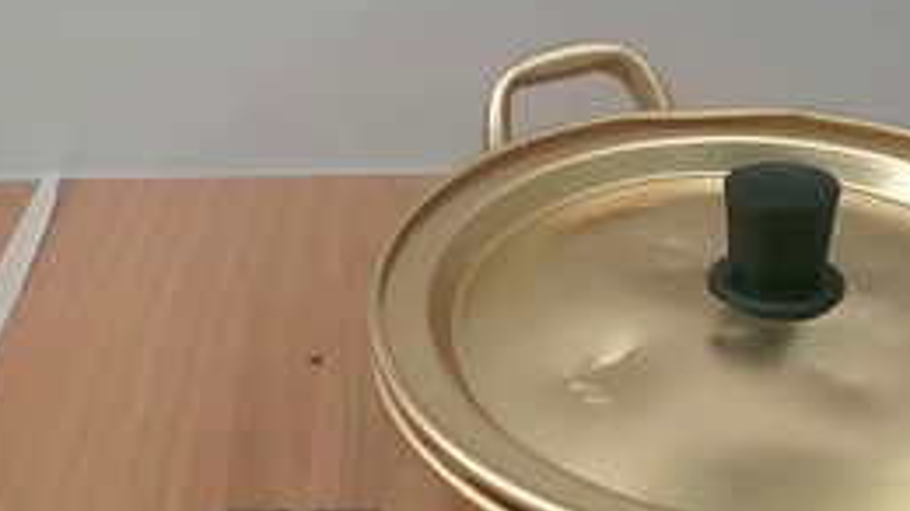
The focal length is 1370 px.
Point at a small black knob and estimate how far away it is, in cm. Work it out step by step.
Position in the image: (778, 271)
Edge pixels: (777, 162), (777, 320)
Apparent span = 320 - 162 = 158 px
True span ≈ 3.3 cm
Depth = focal length * true span / apparent span = 1370 * 3.3 / 158 = 28.6 cm
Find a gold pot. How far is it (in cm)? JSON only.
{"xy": [799, 407], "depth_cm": 25.7}
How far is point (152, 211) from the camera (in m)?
0.48
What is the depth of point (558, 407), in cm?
26.5
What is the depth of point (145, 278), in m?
0.45
